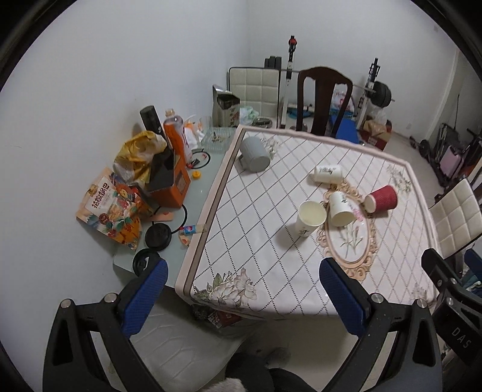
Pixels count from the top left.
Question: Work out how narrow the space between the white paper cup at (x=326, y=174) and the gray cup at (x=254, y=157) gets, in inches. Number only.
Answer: 5.9

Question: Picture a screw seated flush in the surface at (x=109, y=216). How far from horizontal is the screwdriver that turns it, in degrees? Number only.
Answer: 33

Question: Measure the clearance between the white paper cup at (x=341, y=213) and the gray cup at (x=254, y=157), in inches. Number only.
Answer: 8.9

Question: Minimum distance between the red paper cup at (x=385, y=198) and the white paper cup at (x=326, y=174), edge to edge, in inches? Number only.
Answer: 4.0

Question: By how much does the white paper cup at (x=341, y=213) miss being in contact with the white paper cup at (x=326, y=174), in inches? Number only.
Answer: 2.4

